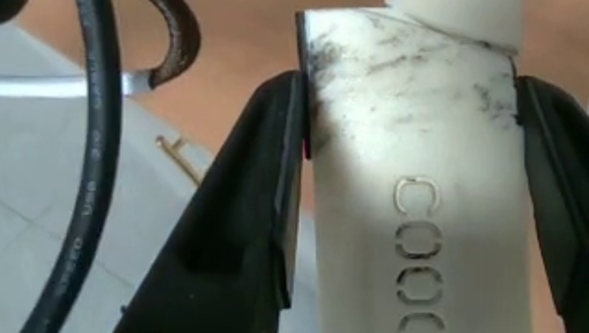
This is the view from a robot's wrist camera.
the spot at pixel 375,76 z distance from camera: 12.8 cm
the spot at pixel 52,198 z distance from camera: 107.7 cm
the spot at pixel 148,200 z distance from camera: 125.5 cm
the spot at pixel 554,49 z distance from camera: 51.1 cm
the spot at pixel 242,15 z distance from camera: 68.2 cm
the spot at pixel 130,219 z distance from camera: 125.1 cm
